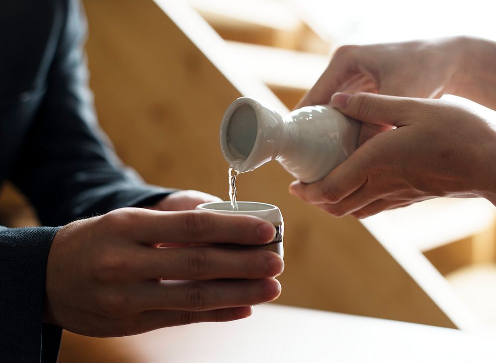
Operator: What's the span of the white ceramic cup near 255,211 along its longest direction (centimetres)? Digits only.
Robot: 5.7
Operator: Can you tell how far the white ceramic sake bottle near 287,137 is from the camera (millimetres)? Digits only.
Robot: 562
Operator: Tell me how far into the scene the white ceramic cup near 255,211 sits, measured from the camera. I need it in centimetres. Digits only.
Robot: 49.5
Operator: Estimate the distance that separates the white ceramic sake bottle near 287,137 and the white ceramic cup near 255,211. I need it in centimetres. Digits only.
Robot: 8.8
